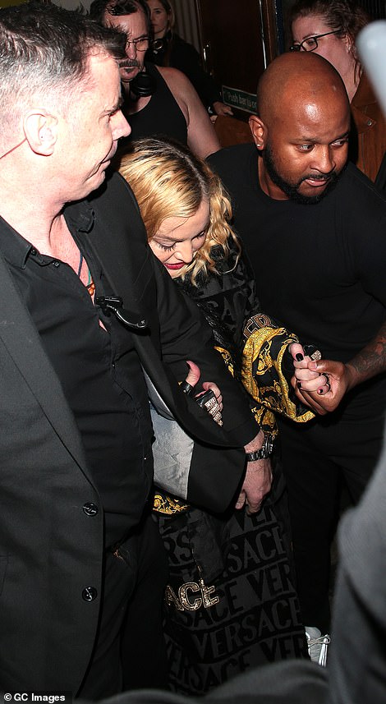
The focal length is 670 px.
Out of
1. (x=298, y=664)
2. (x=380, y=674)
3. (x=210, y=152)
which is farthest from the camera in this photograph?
(x=210, y=152)

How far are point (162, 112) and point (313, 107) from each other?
1.36 m

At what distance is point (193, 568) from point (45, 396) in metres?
0.95

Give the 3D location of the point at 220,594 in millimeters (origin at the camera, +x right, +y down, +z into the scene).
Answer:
(88, 775, 2158)

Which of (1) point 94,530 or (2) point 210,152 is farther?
(2) point 210,152

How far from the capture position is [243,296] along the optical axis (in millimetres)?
2285

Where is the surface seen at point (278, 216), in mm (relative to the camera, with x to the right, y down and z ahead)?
(309, -488, 2430)

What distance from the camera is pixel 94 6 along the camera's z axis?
11.5 feet

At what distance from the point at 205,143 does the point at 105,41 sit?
7.28 ft

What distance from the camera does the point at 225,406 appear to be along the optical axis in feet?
7.05

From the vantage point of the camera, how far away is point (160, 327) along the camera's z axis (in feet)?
6.89

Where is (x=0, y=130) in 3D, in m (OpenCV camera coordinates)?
(-0.42, -0.48, 1.47)

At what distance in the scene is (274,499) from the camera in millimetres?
2299

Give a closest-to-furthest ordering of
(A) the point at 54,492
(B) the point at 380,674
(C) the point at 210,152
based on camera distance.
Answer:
(B) the point at 380,674 → (A) the point at 54,492 → (C) the point at 210,152

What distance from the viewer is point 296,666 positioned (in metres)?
0.66

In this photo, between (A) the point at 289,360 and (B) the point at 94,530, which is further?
(A) the point at 289,360

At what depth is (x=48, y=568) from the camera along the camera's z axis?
162cm

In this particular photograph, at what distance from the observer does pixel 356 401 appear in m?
2.50

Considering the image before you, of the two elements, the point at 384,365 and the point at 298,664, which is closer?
the point at 298,664

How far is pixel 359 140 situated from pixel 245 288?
1.24 meters

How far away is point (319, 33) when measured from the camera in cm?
324

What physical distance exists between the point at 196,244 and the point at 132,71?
1395 mm

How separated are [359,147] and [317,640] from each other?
2.17m
